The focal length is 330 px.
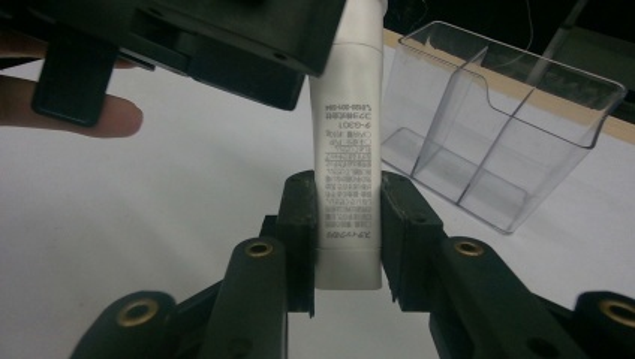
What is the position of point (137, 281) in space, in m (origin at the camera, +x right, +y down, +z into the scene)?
(-0.106, 0.061, 0.191)

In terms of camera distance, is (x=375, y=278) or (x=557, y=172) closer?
(x=375, y=278)

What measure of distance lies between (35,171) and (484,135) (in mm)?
321

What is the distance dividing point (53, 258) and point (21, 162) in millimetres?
102

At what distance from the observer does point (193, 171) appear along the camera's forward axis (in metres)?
0.257

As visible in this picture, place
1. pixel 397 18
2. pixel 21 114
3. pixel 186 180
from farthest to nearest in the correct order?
pixel 397 18 → pixel 186 180 → pixel 21 114

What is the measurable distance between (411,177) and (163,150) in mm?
207

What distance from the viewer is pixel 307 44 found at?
68 millimetres

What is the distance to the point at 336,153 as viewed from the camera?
0.269 ft

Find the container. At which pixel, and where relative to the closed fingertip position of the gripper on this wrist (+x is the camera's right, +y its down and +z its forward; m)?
(494, 127), offset (0.100, -0.038, 0.086)

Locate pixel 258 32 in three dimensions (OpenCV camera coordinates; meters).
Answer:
(-0.012, -0.030, 0.065)

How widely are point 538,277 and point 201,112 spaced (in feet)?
0.994

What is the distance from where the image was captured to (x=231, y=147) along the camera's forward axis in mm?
279

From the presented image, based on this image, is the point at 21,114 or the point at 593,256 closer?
the point at 21,114

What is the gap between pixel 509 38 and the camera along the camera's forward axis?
147.4 cm

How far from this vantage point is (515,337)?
45 mm

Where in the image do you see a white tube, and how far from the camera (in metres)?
(345,127), 0.082 metres

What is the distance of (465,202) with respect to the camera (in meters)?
0.246

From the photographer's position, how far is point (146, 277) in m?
0.194
